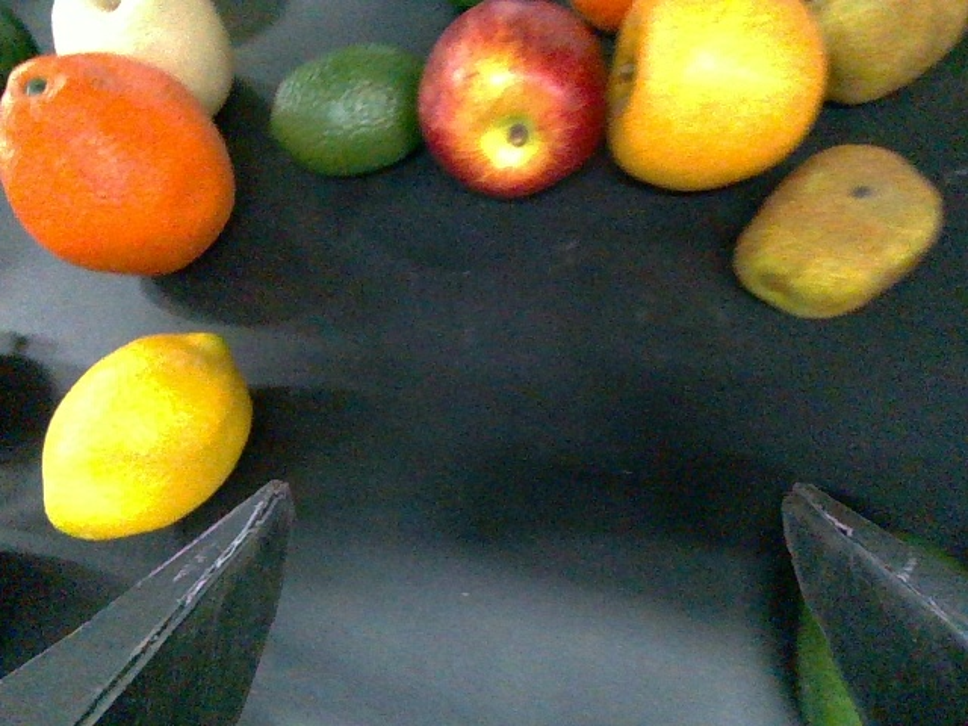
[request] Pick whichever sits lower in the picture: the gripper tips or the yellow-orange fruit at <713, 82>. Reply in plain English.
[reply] The gripper tips are lower in the picture.
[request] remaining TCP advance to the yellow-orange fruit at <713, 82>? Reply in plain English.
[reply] The axial distance from the jaws to the yellow-orange fruit at <713, 82> is 161 mm.
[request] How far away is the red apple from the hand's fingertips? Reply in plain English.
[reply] The gap from the gripper tips to the red apple is around 182 mm.
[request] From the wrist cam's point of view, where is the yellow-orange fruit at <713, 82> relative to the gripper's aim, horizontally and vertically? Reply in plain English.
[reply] Getting the TCP in line with the yellow-orange fruit at <713, 82> takes 73 mm right and 52 mm up.
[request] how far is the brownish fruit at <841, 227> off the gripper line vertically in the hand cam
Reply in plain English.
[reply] In the wrist view, the vertical jog that puts the tool tip in line with the brownish fruit at <841, 227> is 9 mm up.
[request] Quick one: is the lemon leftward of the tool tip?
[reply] Yes.
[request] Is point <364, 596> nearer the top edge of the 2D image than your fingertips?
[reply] No.
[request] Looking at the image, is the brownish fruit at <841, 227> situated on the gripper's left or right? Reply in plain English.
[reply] Relative to the gripper, the brownish fruit at <841, 227> is on the right.
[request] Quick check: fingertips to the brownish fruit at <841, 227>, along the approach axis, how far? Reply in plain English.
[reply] For the fingertips to be even with the brownish fruit at <841, 227>, the arm must advance 128 mm.
